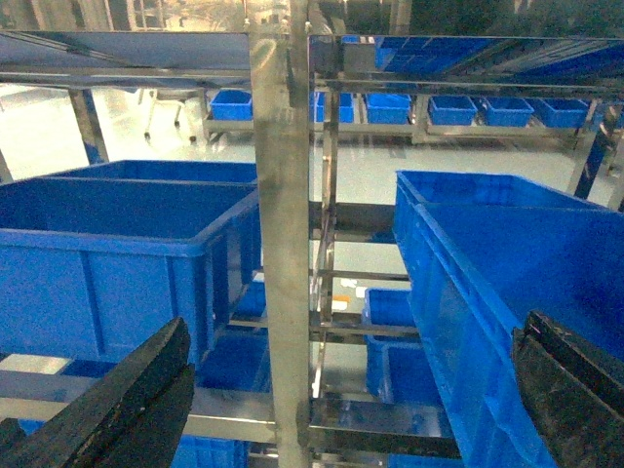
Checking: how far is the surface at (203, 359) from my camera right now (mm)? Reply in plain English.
The camera sees the surface at (203, 359) at a depth of 489 mm.
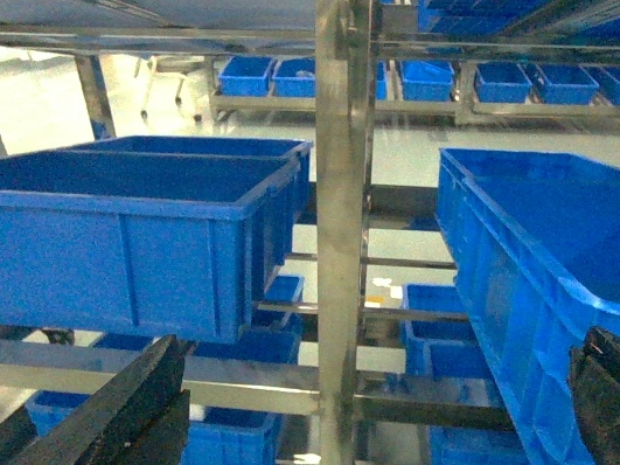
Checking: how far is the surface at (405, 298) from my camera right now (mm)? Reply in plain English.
The camera sees the surface at (405, 298) at a depth of 1246 mm.
